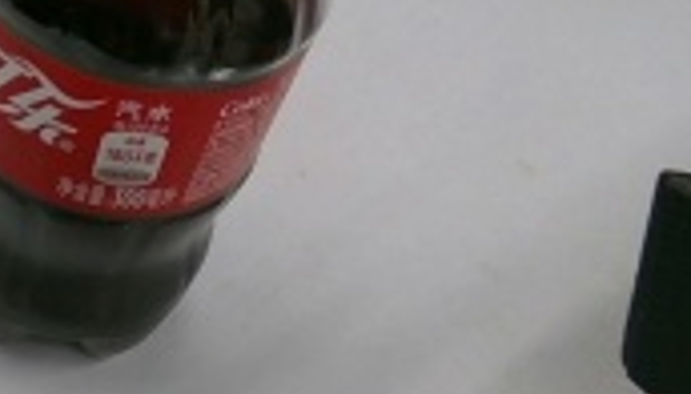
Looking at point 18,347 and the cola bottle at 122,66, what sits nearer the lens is the cola bottle at 122,66.
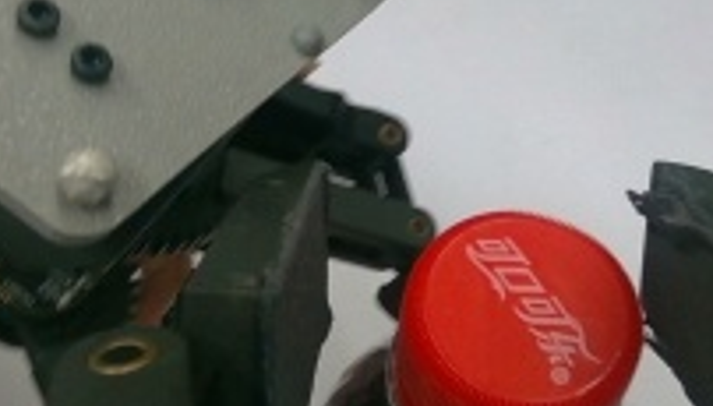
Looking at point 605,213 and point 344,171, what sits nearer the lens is point 344,171.
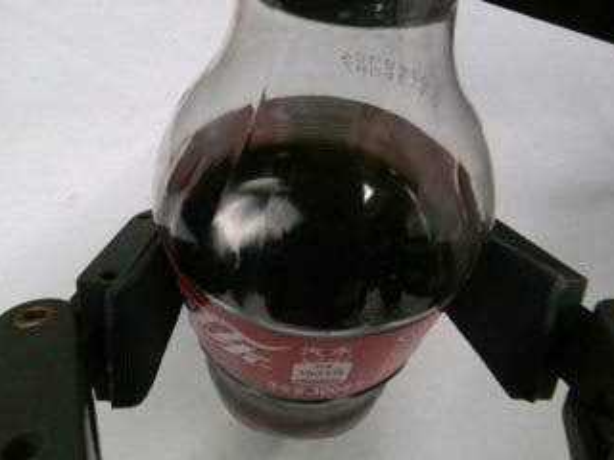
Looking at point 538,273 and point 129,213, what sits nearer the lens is point 538,273.
